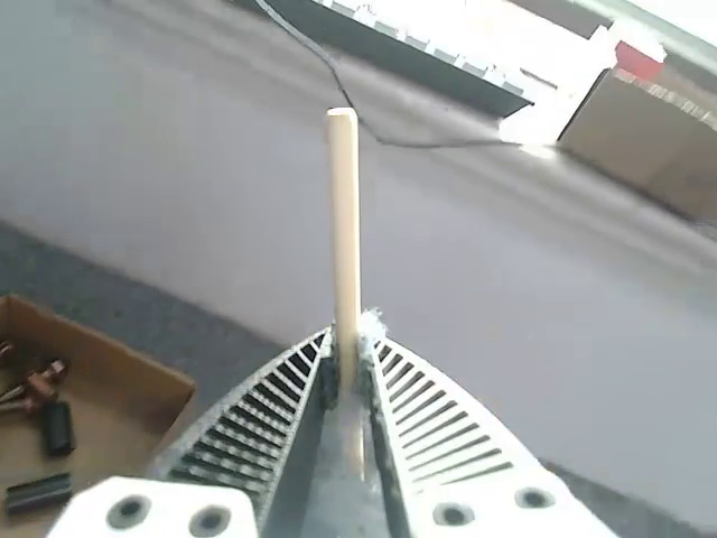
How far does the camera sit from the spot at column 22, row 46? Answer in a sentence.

It's about 15.2 inches away.

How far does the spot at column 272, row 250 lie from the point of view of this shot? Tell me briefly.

Estimated at 17.5 inches.

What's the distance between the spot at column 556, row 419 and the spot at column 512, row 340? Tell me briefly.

Roughly 4.1 inches in a straight line.

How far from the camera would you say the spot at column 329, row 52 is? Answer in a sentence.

That's 12.4 inches.

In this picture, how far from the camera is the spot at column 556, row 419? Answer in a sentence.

It's 19.0 inches away.

